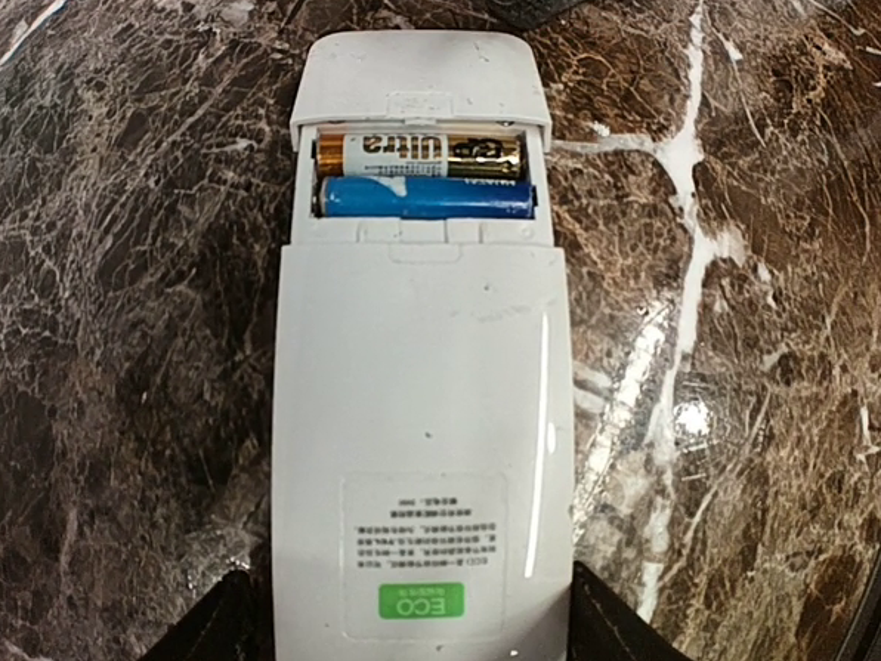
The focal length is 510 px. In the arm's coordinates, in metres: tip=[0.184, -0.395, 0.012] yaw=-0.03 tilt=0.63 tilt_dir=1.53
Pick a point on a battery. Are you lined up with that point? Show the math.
Battery: pixel (346, 197)
Spot straight below the gripper: (407, 594)
Error right in the image ≈ -0.010 m
Error up in the image ≈ 0.078 m
Image right, in the arm's axes = (cos(yaw), sin(yaw)) = (cos(-0.03), sin(-0.03)) = (1.000, -0.030)
Image up, in the arm's axes = (-sin(yaw), cos(yaw)) = (0.030, 1.000)
Move = error right × image right + error up × image up = -0.010 × (1.000, -0.030) + 0.078 × (0.030, 1.000) = (-0.008, 0.078) m
Goal = tip + move = (0.184, -0.395) + (-0.008, 0.078) = (0.176, -0.317) m
Distance to move = √((-0.008)² + 0.078²) = 0.078 m
Lined up (within 0.02 m)? 0.078 ≥ 0.02, so no
